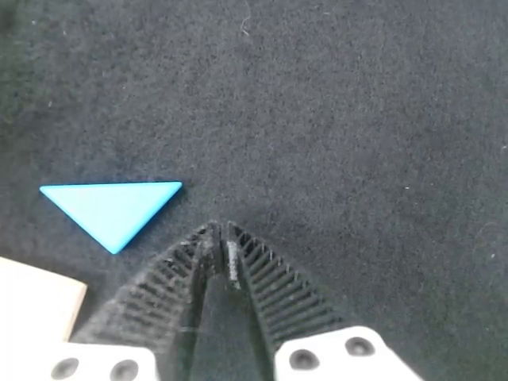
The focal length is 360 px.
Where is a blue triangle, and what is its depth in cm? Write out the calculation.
Pixel: (112, 208)
Endpoints: (110, 184), (113, 253)
Size in the image = sqrt((113 - 110)**2 + (253 - 184)**2) = 69 px
Actual size ~ 2.5 cm
Distance = focal length * actual size / size in the image = 360 * 2.5 / 69 = 13.0 cm
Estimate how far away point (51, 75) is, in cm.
13.3
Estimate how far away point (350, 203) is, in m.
0.15
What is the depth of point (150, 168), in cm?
13.6
